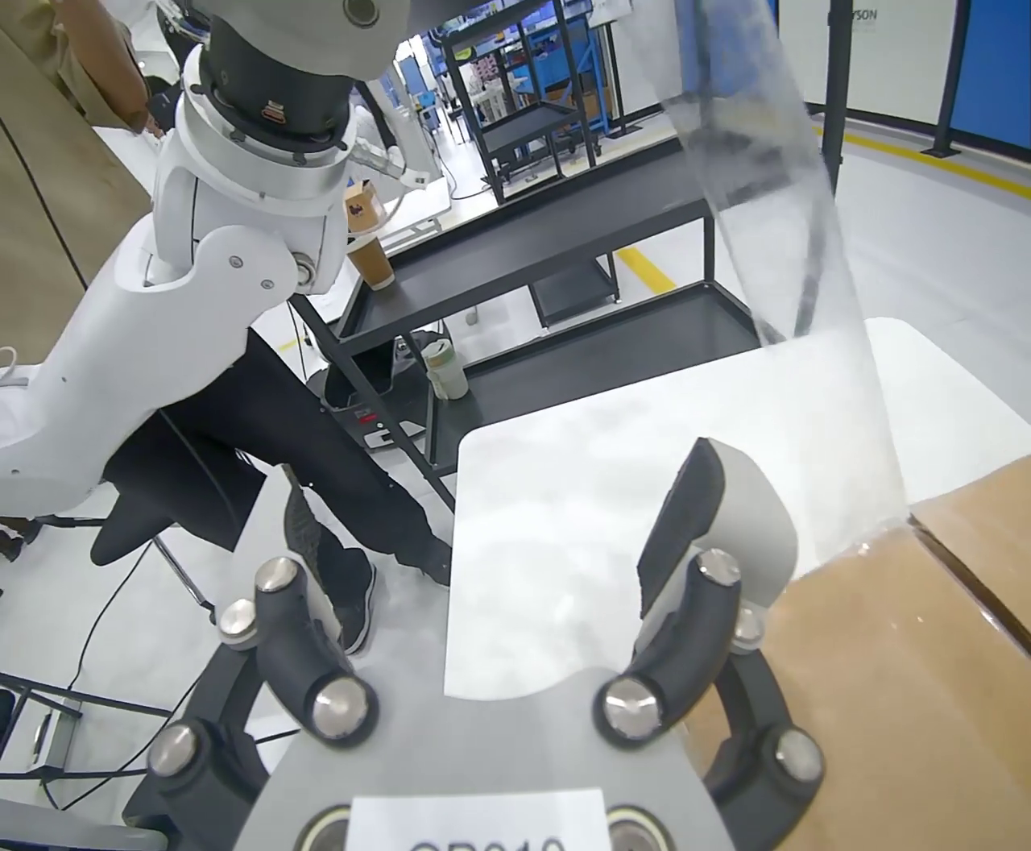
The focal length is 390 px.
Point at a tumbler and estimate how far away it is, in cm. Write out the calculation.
Location: (446, 371)
Edges: (435, 340), (454, 399)
Apparent size = sqrt((454 - 435)**2 + (399 - 340)**2) = 62 px
Actual size ~ 13.8 cm
Distance from the camera = focal length * actual size / apparent size = 390 * 13.8 / 62 = 86.8 cm
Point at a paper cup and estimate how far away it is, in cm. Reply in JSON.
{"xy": [370, 257], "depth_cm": 66.8}
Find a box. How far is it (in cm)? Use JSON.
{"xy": [885, 643], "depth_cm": 14.4}
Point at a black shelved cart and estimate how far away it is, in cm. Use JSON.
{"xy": [548, 242], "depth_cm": 59.6}
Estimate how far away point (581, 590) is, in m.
0.364
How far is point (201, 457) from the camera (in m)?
0.631
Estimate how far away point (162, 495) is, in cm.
63.3
